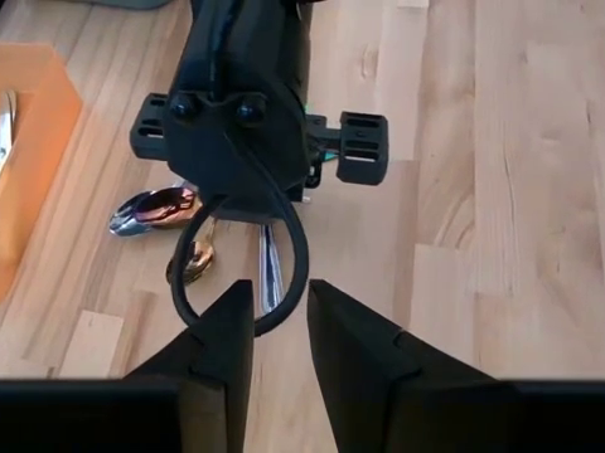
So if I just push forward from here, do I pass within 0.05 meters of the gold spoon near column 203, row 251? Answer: no
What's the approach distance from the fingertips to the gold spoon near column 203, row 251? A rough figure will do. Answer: 23 centimeters
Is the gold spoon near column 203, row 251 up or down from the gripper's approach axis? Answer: down
